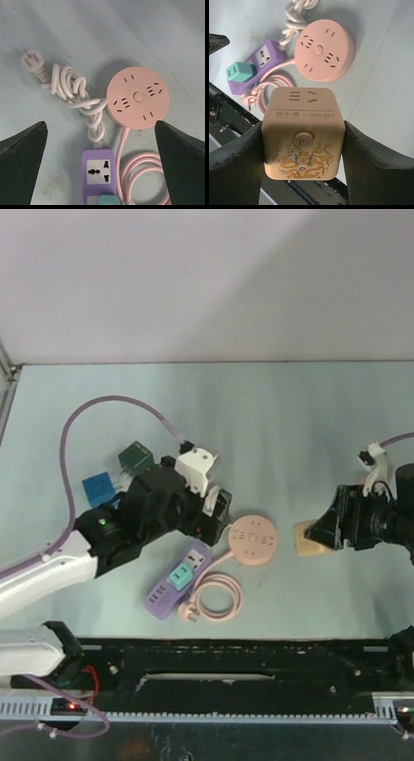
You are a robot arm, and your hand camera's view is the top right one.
<question>How far should the jaws open to grab the teal adapter at column 241, row 71? Answer in cm. Answer in JSON.</question>
<answer>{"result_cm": 4.0}</answer>
<question>Before I go further, how long is the teal adapter at column 241, row 71? Answer in cm. Answer in JSON.</question>
<answer>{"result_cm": 5.7}</answer>
<question>Measure the width of the beige cube adapter at column 303, row 128 from the image. Answer in cm. Answer in JSON.</question>
<answer>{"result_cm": 5.4}</answer>
<question>How far into the scene is the teal adapter at column 241, row 71, counting from the camera? Answer in cm. Answer in JSON.</question>
<answer>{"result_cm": 34.9}</answer>
